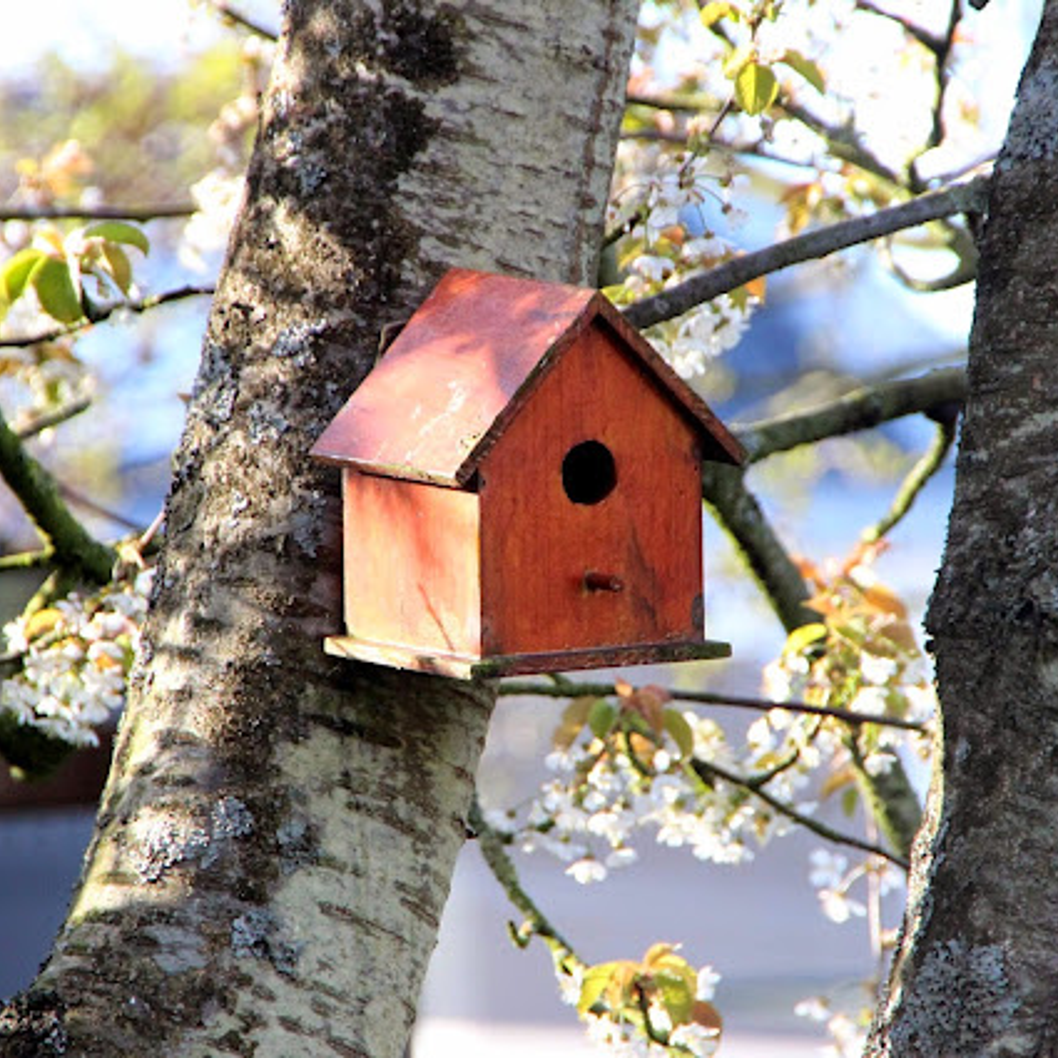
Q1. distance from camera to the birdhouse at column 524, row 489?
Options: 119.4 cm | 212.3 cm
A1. 119.4 cm

